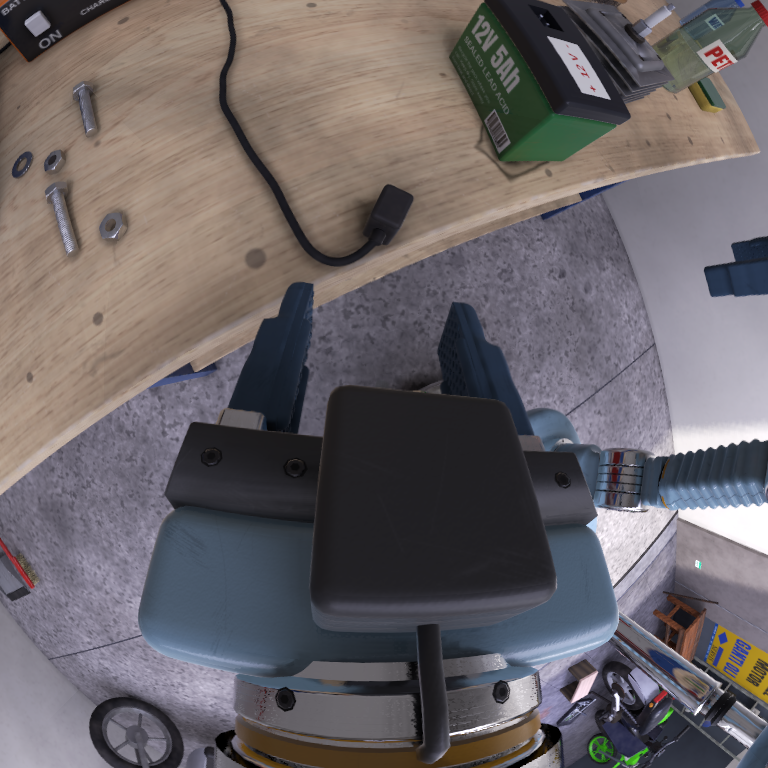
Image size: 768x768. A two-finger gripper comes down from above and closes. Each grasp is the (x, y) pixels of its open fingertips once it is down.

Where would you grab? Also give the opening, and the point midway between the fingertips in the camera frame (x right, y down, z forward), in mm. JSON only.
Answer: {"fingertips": [[98, 256], [134, 202]], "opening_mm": 41, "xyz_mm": [-170, -98, 166]}

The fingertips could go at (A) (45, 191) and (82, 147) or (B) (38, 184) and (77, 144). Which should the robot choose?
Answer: B

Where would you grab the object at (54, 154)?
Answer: [[40, 186], [74, 141]]

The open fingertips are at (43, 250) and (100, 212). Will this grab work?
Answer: Yes

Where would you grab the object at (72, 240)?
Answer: [[50, 232], [84, 208]]

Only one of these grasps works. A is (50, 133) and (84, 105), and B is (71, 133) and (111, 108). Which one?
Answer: B

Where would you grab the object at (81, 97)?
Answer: [[72, 124], [105, 99]]

